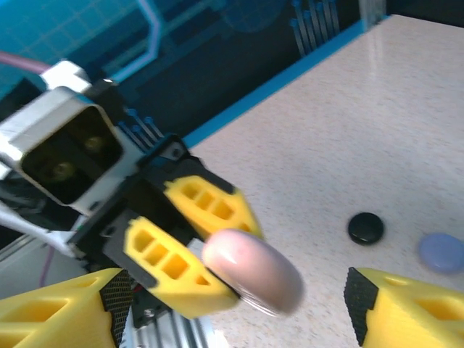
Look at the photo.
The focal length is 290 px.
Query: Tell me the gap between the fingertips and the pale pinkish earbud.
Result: 0.022 m
